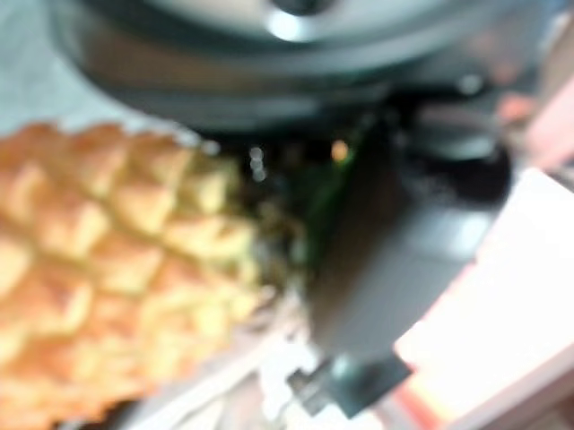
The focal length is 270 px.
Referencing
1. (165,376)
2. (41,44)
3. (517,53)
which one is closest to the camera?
(517,53)

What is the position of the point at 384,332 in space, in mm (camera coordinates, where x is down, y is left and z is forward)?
(32, -25, 80)

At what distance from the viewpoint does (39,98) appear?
0.183m

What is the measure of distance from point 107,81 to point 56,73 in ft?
0.610

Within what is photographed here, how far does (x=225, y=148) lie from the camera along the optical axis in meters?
0.072

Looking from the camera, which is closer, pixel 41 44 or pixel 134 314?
pixel 134 314

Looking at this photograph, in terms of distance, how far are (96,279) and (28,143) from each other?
3.4cm

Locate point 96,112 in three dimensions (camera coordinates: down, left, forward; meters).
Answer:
(-0.089, 0.161, 0.215)

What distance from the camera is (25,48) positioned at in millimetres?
157

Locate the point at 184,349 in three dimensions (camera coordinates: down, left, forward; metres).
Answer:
(0.032, 0.029, 0.069)

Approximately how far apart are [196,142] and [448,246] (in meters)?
0.063

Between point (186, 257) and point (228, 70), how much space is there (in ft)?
0.138

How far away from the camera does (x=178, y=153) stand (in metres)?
0.068

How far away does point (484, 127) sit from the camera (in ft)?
0.179

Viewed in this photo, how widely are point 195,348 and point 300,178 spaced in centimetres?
5.4

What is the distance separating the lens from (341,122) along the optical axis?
0.063m

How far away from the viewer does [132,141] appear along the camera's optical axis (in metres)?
0.064

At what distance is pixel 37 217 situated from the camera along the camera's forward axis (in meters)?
0.055

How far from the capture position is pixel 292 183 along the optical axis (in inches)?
3.19

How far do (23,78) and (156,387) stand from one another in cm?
21.8

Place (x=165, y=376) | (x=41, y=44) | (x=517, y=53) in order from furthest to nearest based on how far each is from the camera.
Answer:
1. (x=41, y=44)
2. (x=165, y=376)
3. (x=517, y=53)

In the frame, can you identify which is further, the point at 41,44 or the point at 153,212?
the point at 41,44

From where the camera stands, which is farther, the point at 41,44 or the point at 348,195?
the point at 41,44
